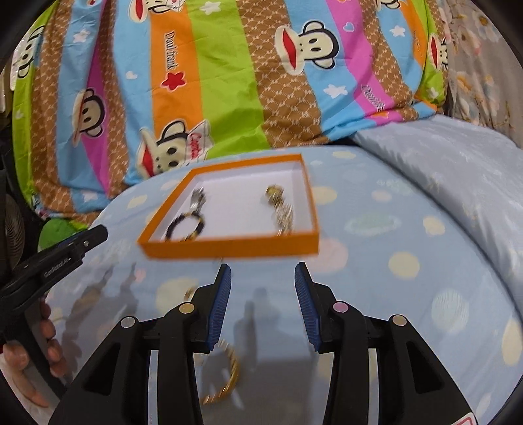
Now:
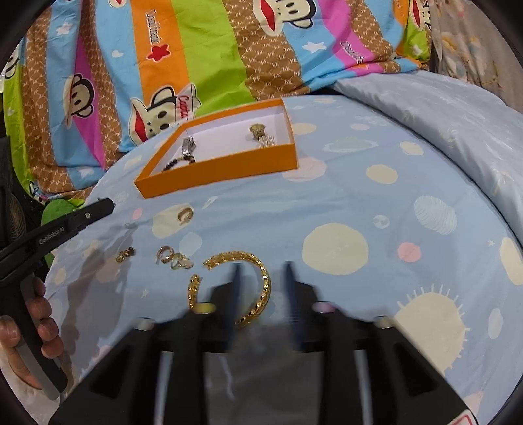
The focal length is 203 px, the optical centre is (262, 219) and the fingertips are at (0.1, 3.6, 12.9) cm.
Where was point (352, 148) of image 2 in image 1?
[374, 228]
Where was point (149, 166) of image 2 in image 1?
[153, 224]
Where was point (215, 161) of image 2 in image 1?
[228, 242]
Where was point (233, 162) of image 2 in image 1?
[249, 244]
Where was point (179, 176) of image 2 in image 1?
[188, 247]
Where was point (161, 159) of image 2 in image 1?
[167, 213]
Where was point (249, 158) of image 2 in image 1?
[266, 243]
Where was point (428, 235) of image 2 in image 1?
[442, 337]
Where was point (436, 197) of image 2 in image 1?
[453, 290]
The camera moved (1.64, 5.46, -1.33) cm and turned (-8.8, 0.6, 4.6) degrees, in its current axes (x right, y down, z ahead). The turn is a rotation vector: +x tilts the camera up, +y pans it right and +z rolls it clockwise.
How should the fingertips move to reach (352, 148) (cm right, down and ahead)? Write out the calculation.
In image 1: (374, 228)
Lens distortion: too large to triangulate
Estimated depth ≈ 21.9 cm
Right of the camera ≈ 10.9 cm
Down from the camera ≈ -8.7 cm
From the fingertips = (right, down, depth) − fingertips = (10.9, -8.7, 21.9) − (0.1, 3.6, 12.9) = (10.8, -12.3, 9.0) cm
Between the fingers? no
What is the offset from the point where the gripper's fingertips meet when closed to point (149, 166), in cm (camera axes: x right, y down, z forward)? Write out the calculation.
In image 1: (153, 224)
Lens distortion: too large to triangulate
Estimated depth ≈ 25.7 cm
Right of the camera ≈ -16.6 cm
Down from the camera ≈ -7.8 cm
From the fingertips = (right, down, depth) − fingertips = (-16.6, -7.8, 25.7) − (0.1, 3.6, 12.9) = (-16.7, -11.4, 12.8) cm
Between the fingers? no
